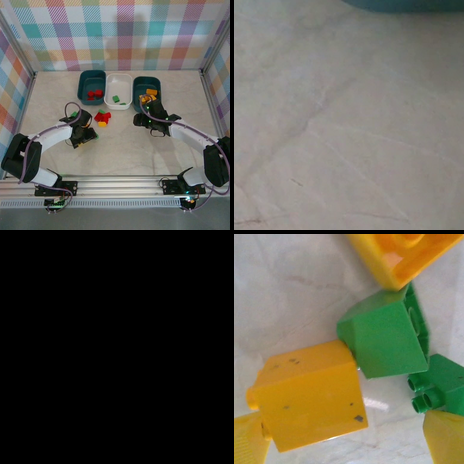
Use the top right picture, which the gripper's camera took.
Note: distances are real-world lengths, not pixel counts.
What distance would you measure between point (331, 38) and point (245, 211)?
3.12 inches

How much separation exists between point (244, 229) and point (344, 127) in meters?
0.060

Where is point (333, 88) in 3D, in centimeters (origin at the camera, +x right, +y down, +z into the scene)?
(-0.7, -1.0, 19.0)

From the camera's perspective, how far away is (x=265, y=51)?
0.203 m

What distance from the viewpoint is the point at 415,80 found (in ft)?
0.596

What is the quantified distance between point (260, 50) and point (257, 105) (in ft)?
0.078

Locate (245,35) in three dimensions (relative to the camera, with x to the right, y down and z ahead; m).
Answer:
(-0.045, -0.034, 0.207)

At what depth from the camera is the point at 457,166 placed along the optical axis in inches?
6.72

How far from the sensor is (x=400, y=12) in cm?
18.2

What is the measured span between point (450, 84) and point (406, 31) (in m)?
0.027

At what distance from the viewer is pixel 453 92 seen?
17.7 centimetres

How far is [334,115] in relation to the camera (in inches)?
7.40

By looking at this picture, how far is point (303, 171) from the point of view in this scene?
0.187 meters

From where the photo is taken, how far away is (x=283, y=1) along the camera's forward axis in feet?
0.673

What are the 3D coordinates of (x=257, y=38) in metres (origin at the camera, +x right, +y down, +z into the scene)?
(-0.040, -0.032, 0.205)

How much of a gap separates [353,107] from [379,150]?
0.020 m

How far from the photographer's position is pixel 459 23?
182 millimetres
